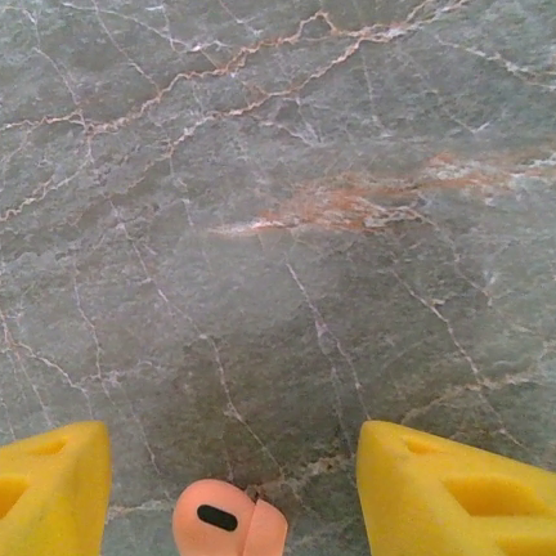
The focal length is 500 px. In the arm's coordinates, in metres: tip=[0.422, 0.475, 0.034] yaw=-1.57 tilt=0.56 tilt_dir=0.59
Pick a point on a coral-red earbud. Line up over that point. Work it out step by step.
Coral-red earbud: pixel (225, 527)
Spot straight below the gripper: (247, 431)
Error right in the image ≈ 0.000 m
Error up in the image ≈ -0.014 m
Image right, in the arm's axes = (cos(yaw), sin(yaw)) = (cos(-1.57), sin(-1.57)) = (0.001, -1.000)
Image up, in the arm's axes = (-sin(yaw), cos(yaw)) = (1.000, 0.001)
Move = error right × image right + error up × image up = 0.000 × (0.001, -1.000) + (-0.014) × (1.000, 0.001) = (-0.014, 0.000) m
New position = tip + move = (0.422, 0.475) + (-0.014, 0.000) = (0.408, 0.475) m
Distance to move = √((-0.014)² + 0.000²) = 0.014 m
Already lined up (within 0.02 m)? 0.014 < 0.02, so yes
